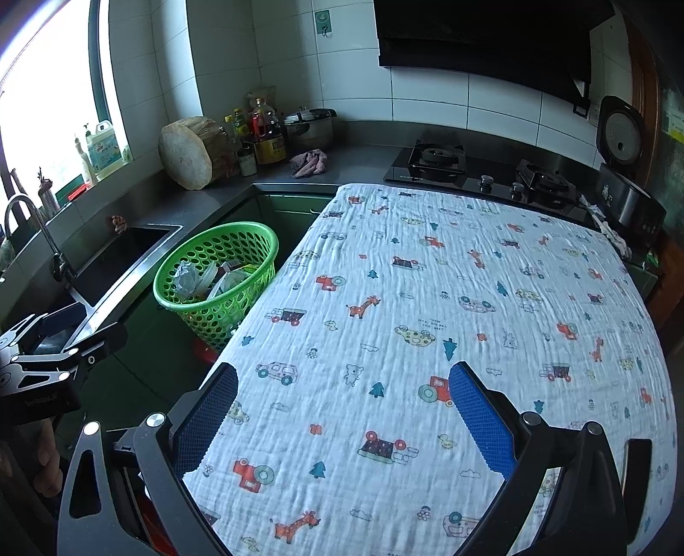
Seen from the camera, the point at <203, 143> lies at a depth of 680 millimetres.
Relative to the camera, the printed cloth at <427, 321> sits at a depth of 330 millimetres.
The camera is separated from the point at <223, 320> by 423 millimetres.
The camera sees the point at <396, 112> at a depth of 928 millimetres.
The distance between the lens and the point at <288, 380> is 288 millimetres.
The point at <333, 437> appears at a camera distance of 237 millimetres.
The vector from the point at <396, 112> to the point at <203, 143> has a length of 786 millimetres.
